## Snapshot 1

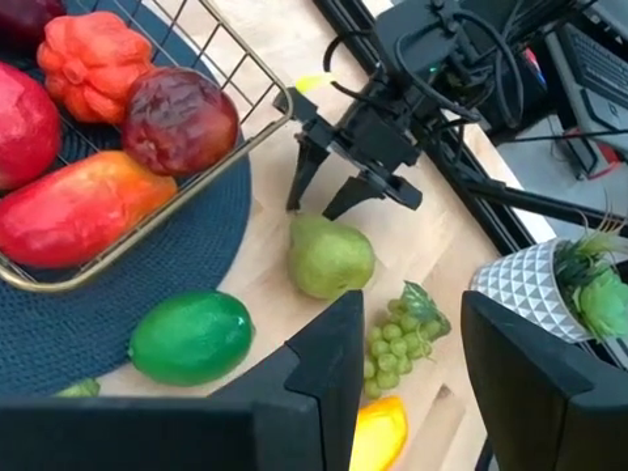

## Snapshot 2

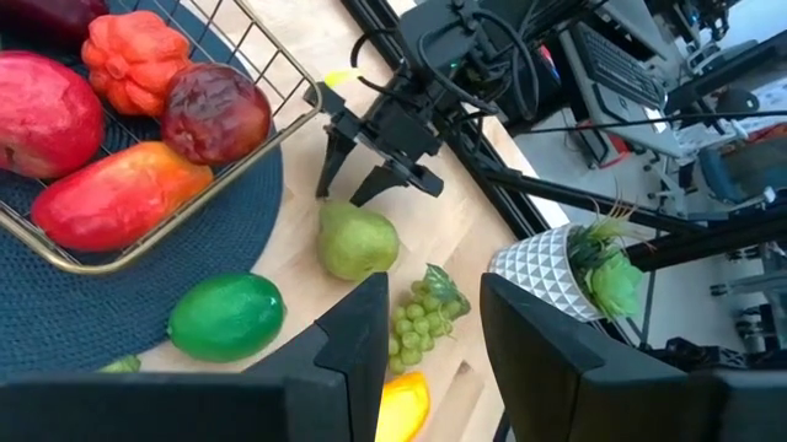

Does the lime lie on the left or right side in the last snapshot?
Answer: Left.
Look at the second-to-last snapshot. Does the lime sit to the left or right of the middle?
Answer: Left.
